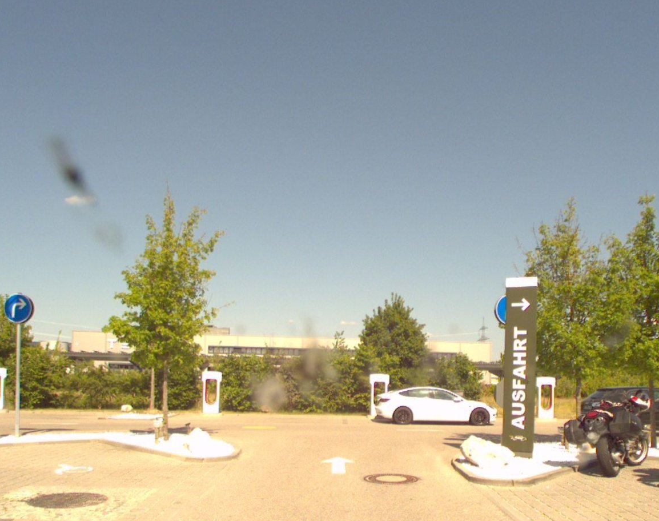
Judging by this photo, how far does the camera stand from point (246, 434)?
13003 millimetres

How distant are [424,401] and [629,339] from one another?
10513mm

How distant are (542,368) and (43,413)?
20322 millimetres

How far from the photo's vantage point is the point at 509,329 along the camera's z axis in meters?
9.41

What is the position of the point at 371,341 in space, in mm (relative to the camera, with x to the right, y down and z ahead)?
(2137, 4127, 28117)

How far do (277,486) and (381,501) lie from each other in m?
1.66

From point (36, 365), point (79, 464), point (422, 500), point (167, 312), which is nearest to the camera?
point (422, 500)

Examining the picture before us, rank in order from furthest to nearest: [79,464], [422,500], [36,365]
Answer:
[36,365], [79,464], [422,500]

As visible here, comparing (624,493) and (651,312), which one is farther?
(651,312)

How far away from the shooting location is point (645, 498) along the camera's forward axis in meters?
6.24

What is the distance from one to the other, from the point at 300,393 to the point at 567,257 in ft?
53.6

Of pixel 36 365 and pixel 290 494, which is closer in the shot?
pixel 290 494

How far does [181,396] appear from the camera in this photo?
24.7 m

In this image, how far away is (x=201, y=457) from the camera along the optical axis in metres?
8.97

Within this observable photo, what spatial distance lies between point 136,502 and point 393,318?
22.2 meters

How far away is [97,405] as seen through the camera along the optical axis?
2666 cm

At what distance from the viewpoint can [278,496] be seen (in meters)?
6.47

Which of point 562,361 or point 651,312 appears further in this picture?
point 651,312

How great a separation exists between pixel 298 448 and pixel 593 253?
7079mm

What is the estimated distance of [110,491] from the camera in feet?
22.3

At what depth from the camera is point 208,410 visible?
2228 cm

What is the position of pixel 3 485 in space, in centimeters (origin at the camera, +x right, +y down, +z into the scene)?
(-439, 295, 703)

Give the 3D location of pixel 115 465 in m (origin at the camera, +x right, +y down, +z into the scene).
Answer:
(-3.53, 3.28, 8.64)
